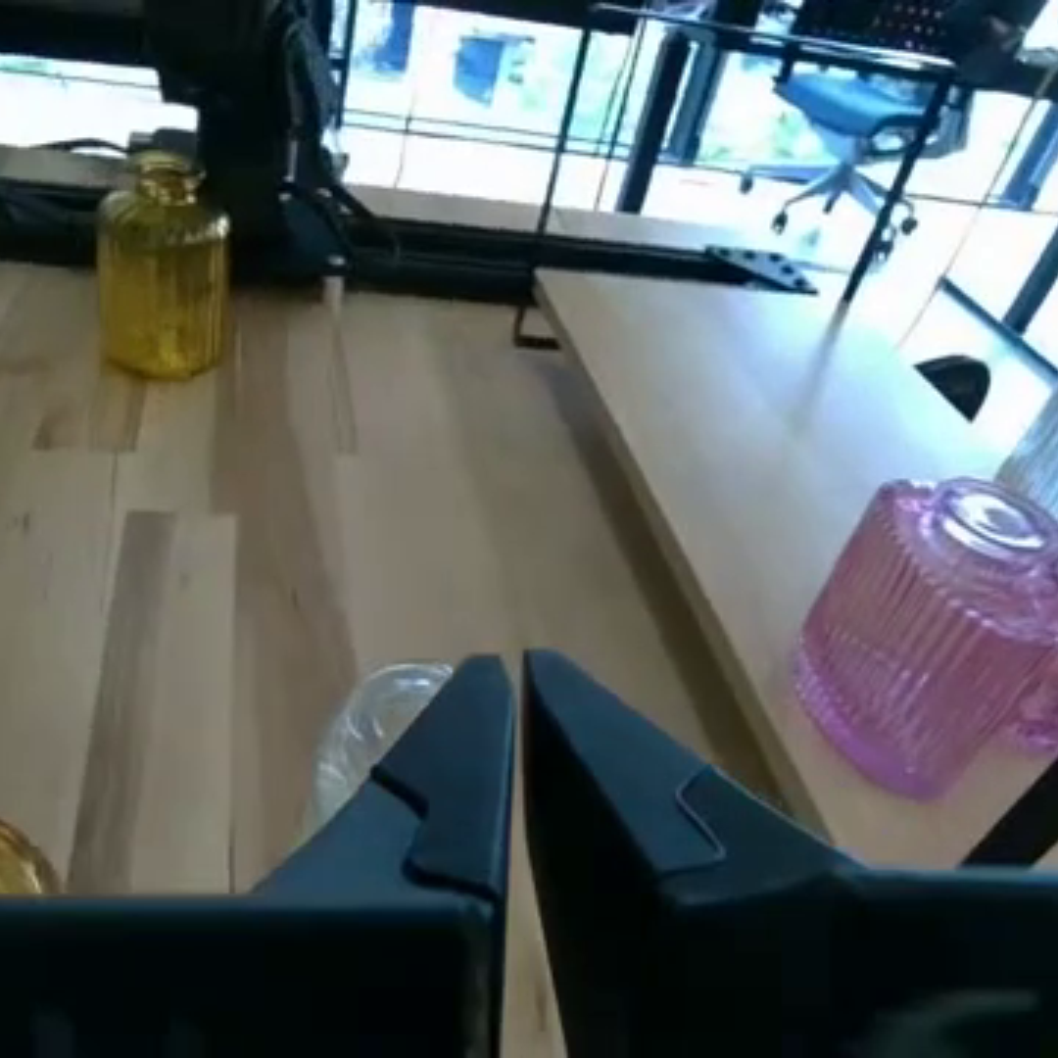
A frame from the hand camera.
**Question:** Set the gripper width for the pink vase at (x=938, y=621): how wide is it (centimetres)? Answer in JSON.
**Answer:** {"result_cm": 6.3}

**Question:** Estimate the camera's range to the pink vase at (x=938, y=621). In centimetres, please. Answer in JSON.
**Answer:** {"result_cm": 25.1}

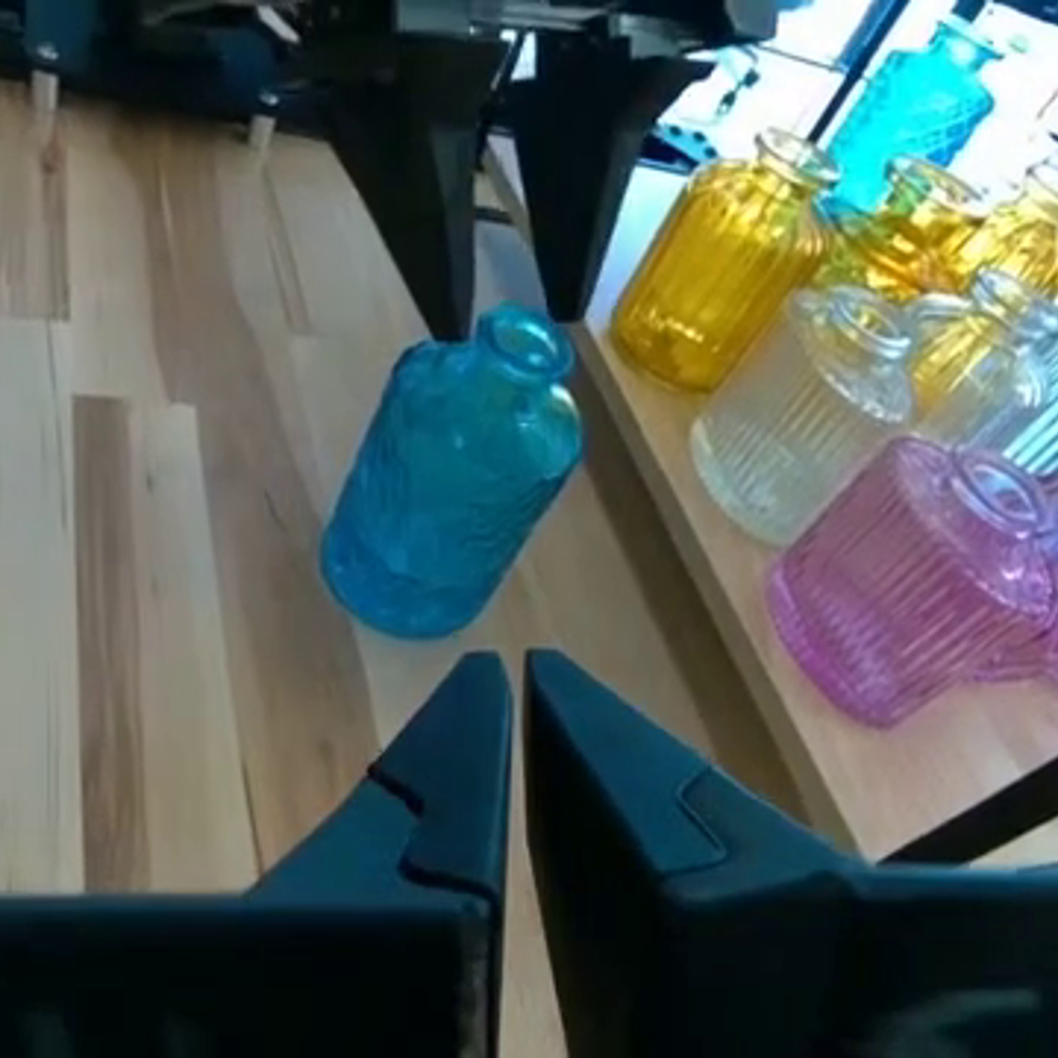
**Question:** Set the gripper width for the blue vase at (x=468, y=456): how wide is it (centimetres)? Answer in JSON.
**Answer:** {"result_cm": 5.5}

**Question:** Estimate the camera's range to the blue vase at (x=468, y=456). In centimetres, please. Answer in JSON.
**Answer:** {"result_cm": 26.1}

